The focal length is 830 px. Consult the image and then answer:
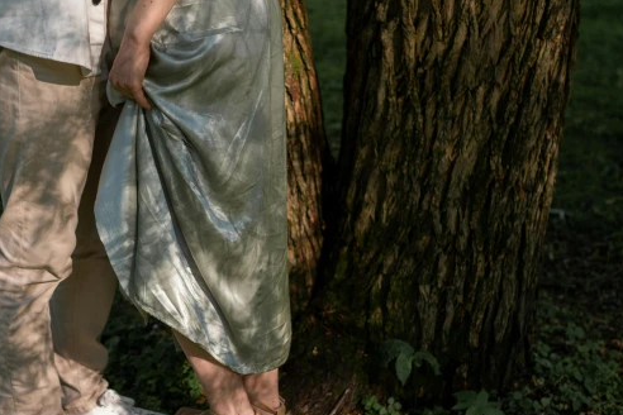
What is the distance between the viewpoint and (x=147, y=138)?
2.14m

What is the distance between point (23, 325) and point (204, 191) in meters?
0.68

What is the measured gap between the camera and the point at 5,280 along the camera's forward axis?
2.26 m

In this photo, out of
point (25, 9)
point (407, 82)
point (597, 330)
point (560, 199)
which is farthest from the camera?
point (560, 199)

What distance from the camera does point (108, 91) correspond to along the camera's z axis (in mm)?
2158

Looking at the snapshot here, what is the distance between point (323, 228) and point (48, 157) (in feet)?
3.38

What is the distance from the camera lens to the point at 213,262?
7.28 ft

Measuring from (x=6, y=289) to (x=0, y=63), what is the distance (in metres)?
0.63

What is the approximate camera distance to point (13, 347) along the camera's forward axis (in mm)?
2335

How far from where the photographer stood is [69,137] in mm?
2182

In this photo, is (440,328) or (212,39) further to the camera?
(440,328)

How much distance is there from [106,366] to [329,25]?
6897mm

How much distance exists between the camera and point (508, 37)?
2.51 m

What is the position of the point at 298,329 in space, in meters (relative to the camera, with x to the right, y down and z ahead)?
(-0.05, 0.42, 2.86)

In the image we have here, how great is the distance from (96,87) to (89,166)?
26 centimetres

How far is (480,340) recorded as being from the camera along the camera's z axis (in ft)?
9.27

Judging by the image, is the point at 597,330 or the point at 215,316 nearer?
the point at 215,316

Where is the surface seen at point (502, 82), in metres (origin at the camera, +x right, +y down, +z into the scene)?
(0.57, -0.37, 2.56)

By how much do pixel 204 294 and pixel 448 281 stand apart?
0.88m

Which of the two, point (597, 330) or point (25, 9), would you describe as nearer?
point (25, 9)

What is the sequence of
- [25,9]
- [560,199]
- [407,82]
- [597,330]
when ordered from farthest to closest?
[560,199], [597,330], [407,82], [25,9]

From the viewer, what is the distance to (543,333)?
129 inches

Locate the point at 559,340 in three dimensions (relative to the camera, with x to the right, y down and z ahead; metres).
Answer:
(0.95, 0.51, 3.24)
